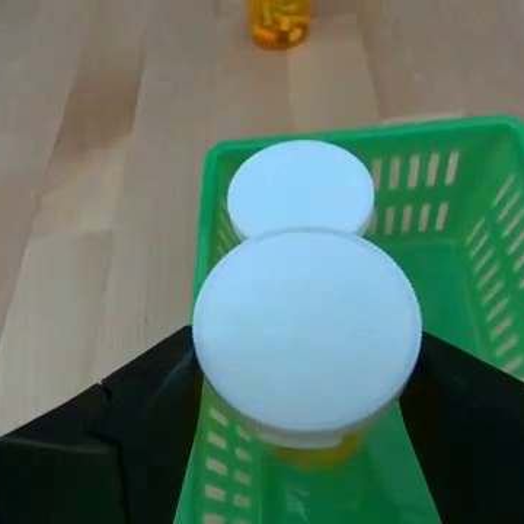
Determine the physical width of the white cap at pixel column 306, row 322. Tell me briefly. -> 1.7 inches, roughly.
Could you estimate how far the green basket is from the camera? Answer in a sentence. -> Its depth is about 7.5 inches.
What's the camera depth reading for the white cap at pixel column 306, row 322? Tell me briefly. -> 3.7 inches from the camera.
